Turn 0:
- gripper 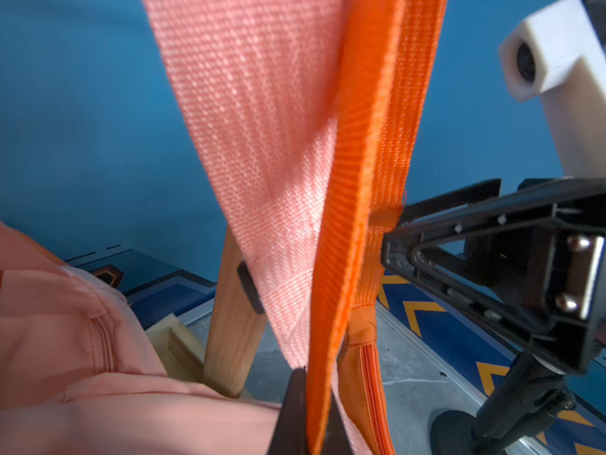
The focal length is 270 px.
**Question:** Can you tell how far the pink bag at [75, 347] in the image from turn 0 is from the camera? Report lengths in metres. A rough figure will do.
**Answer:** 0.22 m from the camera.

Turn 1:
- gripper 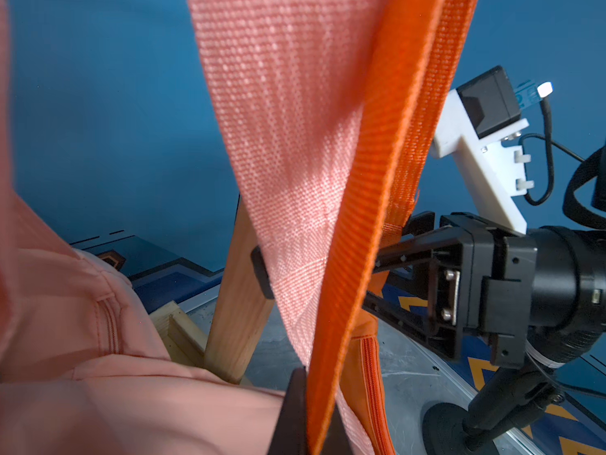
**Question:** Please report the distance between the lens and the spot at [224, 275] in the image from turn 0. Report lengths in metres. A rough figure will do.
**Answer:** It's about 0.22 m away.

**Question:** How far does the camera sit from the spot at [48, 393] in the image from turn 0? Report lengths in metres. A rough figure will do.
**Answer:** 0.20 m from the camera.

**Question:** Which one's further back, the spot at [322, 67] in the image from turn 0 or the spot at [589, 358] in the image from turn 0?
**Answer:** The spot at [589, 358] in the image from turn 0 sits farther back.

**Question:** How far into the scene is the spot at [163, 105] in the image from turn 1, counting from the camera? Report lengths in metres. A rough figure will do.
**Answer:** The spot at [163, 105] in the image from turn 1 sits about 0.28 m away.

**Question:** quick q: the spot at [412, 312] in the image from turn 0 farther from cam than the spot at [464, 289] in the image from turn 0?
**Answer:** Yes.

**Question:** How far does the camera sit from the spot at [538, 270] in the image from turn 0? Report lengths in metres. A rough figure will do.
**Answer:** About 0.11 m.

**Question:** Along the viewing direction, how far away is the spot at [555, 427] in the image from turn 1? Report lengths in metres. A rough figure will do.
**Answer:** 0.46 m or so.

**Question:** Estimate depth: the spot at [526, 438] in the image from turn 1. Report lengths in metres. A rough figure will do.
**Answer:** That's 0.48 m.

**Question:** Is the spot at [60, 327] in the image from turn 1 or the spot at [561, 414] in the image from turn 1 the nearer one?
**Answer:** The spot at [60, 327] in the image from turn 1, it seems.

